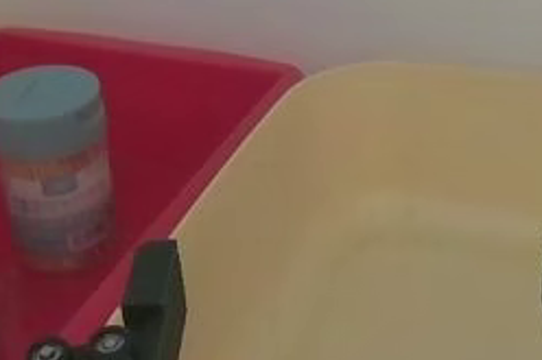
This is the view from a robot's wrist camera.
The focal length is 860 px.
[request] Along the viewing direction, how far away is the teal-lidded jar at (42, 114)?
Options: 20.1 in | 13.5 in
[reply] 13.5 in
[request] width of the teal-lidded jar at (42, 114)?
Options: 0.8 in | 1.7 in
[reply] 1.7 in
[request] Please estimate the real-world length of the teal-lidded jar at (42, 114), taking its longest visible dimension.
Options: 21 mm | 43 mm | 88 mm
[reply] 88 mm
